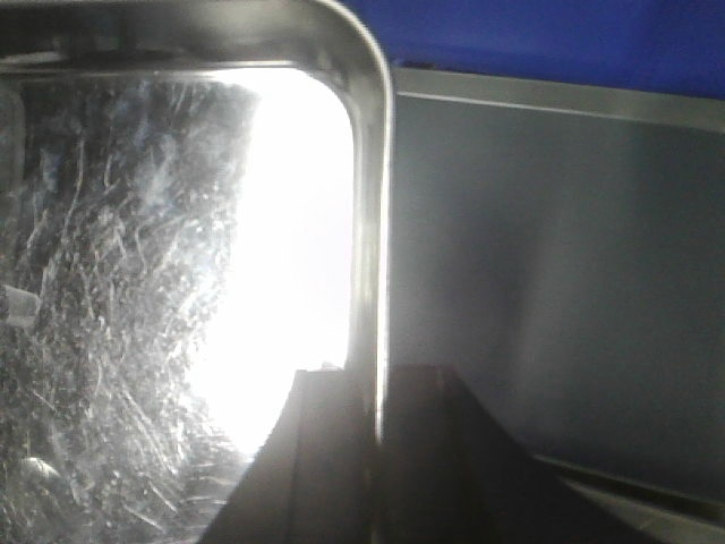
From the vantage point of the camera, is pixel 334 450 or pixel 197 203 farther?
pixel 197 203

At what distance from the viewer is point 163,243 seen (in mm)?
160

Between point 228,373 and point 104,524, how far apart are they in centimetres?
5.3

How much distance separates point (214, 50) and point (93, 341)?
8.9 cm

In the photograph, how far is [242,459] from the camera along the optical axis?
15.1 centimetres

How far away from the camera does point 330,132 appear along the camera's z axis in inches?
6.00

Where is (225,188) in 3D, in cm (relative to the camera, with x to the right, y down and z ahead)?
(-3.8, -1.8, 15.8)

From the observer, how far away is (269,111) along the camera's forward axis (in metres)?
0.156

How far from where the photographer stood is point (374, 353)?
0.136m

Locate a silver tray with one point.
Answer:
(137, 285)

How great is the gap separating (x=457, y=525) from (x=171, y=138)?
0.130 metres

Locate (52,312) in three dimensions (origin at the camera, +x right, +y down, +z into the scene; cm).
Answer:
(-9.0, 1.7, 16.5)

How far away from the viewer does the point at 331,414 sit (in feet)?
0.299

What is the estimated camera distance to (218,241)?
15.8 centimetres

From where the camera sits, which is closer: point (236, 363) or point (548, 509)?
point (548, 509)

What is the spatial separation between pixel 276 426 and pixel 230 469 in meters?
0.072

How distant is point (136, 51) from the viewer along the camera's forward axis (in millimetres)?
160
